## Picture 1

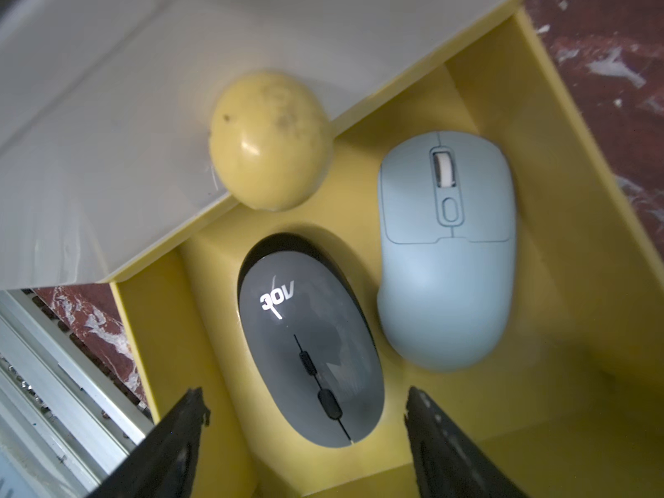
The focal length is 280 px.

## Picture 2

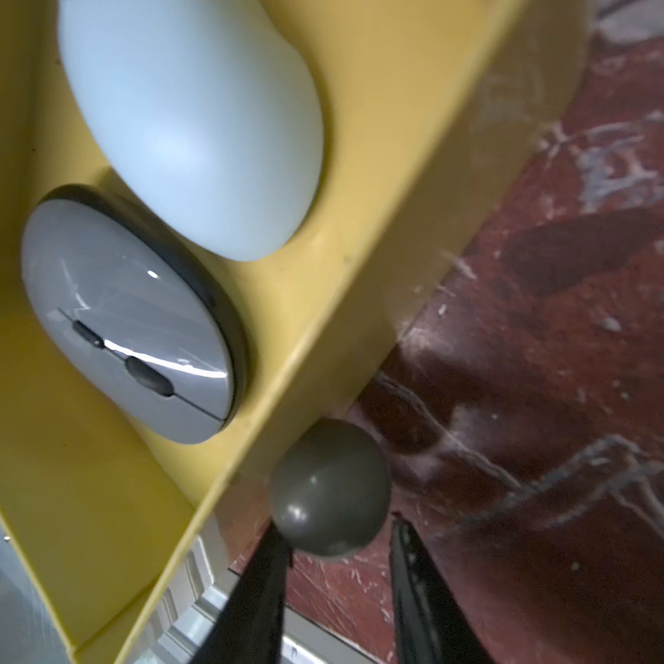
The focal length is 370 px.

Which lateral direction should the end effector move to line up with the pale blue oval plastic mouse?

left

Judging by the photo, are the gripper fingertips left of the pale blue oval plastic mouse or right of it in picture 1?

left

